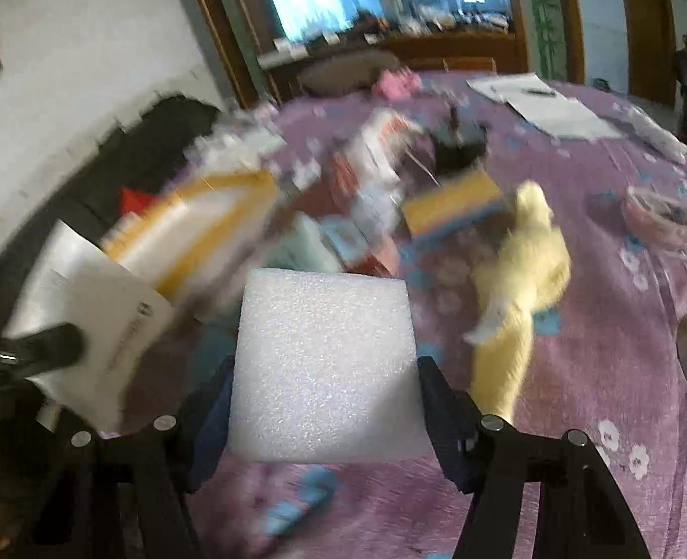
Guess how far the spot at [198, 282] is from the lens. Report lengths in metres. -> 0.250
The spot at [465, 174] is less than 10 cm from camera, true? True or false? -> False.
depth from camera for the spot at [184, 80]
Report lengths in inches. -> 53.6
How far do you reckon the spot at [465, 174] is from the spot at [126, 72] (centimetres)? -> 173.0
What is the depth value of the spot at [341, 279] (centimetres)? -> 12.8
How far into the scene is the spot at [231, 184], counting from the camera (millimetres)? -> 356
